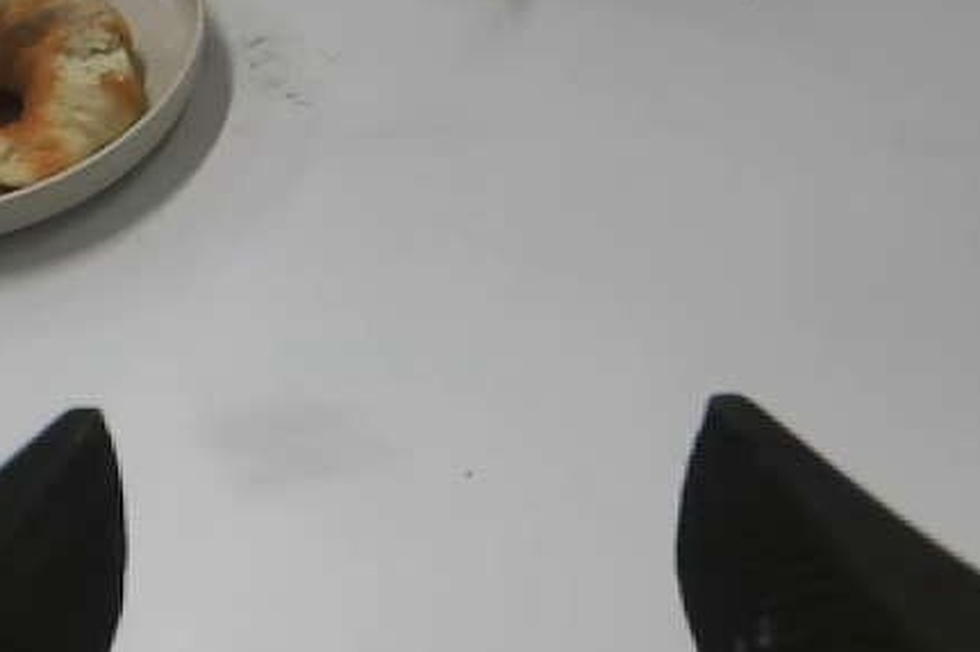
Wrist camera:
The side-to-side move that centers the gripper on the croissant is 6.2 in to the left.
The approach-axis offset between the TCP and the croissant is 13.7 in.
